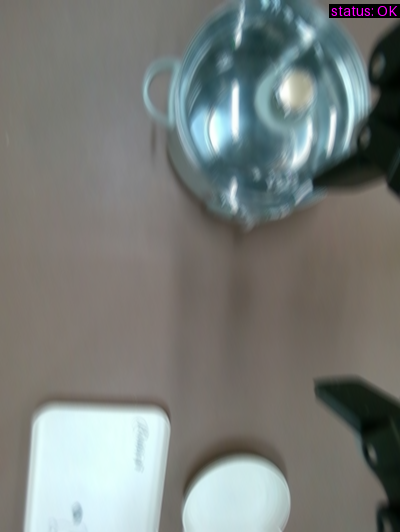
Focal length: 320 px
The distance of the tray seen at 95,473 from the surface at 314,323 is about four hundred fifty-five millimetres.
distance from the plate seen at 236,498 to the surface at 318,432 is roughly one hundred ninety-five millimetres
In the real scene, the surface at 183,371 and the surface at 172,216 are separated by two hundred sixty-one millimetres, point to point.
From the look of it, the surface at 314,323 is five hundred seventy millimetres from the camera.
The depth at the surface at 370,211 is five hundred fifty-seven millimetres.
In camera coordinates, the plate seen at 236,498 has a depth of five hundred eighty-nine millimetres.
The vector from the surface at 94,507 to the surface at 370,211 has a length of six hundred ninety-seven millimetres.
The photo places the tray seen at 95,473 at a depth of five hundred forty millimetres.
